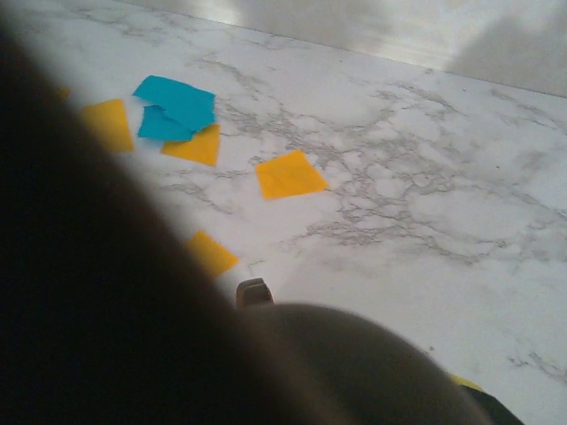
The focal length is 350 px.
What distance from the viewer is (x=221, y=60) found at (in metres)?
0.398

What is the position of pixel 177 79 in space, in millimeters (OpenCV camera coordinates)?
(-114, -148, 376)

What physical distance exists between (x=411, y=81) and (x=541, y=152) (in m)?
0.168

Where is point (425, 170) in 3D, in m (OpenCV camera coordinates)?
(0.146, -0.046, 0.357)

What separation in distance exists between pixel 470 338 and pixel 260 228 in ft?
0.637

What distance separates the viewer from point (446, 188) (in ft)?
1.146

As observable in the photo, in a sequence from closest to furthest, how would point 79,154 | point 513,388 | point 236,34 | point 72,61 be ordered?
point 513,388
point 79,154
point 72,61
point 236,34

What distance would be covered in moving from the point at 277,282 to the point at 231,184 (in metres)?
0.100

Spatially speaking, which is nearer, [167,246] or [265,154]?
[167,246]

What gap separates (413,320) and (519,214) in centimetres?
16.9

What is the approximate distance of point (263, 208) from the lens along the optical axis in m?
0.313

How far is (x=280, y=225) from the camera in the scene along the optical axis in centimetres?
30.7

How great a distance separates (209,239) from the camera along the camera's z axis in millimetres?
292

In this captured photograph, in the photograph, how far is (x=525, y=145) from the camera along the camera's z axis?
1.291 feet

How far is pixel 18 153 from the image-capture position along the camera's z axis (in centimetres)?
30.8

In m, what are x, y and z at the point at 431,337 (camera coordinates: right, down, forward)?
(0.118, 0.097, 0.276)

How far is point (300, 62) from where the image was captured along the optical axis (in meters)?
0.413

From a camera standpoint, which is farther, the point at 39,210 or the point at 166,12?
the point at 166,12

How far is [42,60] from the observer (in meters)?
0.365

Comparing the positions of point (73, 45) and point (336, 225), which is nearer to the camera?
point (336, 225)

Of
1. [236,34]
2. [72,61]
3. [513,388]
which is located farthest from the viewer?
[236,34]

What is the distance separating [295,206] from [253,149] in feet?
0.243

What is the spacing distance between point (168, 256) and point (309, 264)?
0.115 meters
